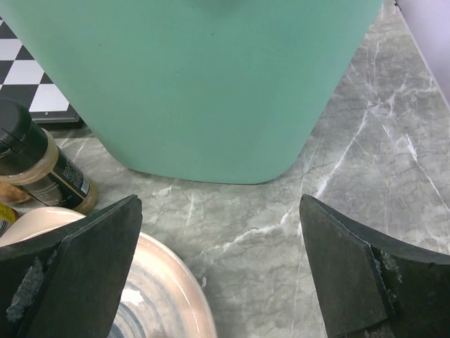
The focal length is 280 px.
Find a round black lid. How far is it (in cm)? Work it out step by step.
Position in the image: (24, 142)
Edge pixels: (23, 106), (23, 171)
Size in pixels = 171 - 106 = 65 px
Physical size ≈ 3.7 cm
Depth = focal length · physical size / size in pixels = 280 · 3.7 / 65 = 15.9 cm
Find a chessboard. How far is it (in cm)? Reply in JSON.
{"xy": [25, 84], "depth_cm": 27.6}
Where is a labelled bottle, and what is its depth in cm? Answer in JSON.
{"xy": [35, 165], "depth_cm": 16.5}
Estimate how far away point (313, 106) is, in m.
0.161
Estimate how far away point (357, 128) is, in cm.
28.3
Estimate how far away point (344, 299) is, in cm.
9.2
